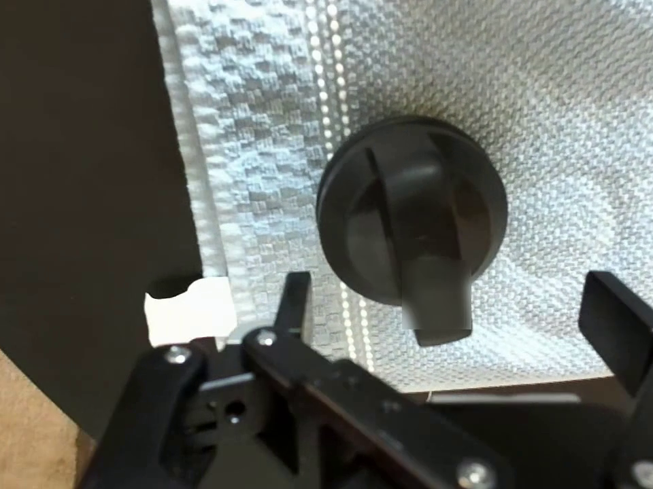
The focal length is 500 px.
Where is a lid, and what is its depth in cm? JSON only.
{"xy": [412, 211], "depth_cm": 17.0}
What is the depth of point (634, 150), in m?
0.23
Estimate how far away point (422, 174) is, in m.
0.17
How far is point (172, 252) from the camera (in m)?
0.24
